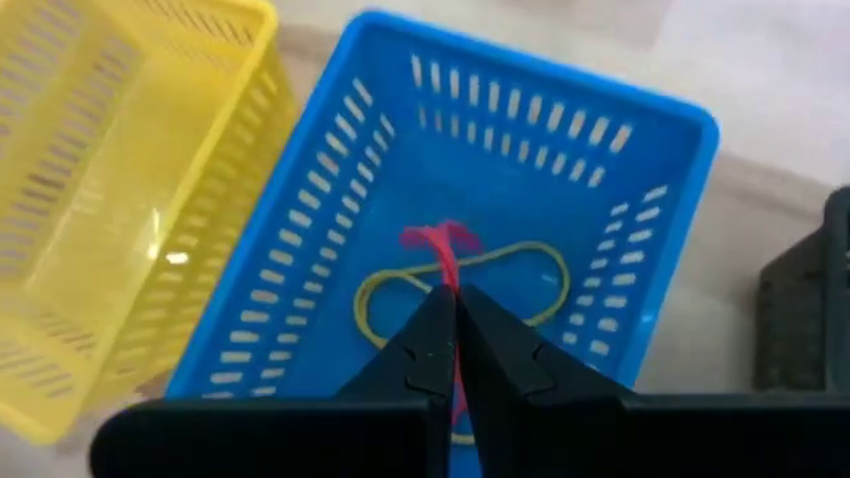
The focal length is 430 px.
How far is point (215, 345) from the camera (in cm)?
12.9
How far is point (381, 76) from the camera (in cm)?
15.4
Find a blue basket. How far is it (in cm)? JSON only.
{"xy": [332, 211], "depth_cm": 16.0}
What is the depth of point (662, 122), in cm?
12.1
